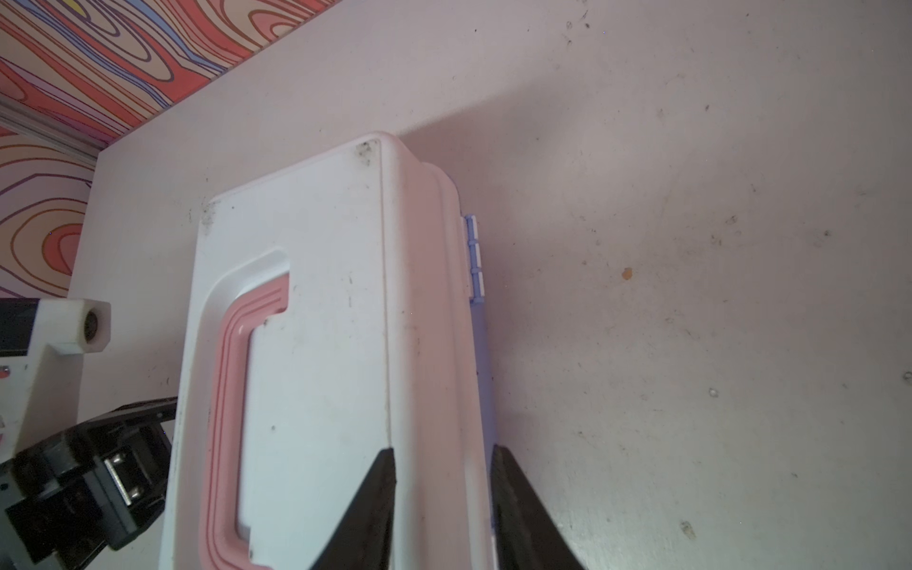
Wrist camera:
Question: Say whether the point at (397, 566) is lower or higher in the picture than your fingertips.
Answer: The point at (397, 566) is lower in the picture.

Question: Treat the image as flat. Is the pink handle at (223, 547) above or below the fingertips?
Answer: The pink handle at (223, 547) appears below the fingertips in the image.

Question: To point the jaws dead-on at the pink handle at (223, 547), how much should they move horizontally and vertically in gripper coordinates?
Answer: The gripper should go 9.8 centimetres left and 8.1 centimetres down.

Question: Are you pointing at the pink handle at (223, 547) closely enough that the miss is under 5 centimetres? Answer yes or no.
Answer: no

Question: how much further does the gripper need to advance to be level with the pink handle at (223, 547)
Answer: Still 1.9 centimetres.

